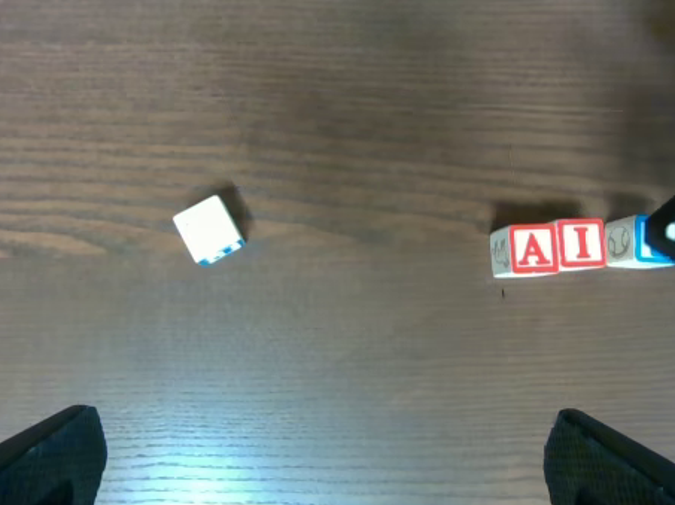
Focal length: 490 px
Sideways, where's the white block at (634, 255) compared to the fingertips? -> 7.4 inches right
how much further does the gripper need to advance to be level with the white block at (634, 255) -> Around 7.4 inches
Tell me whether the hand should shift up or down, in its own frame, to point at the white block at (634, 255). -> Down
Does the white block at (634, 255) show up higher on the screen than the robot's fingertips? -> Yes
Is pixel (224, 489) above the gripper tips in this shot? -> No
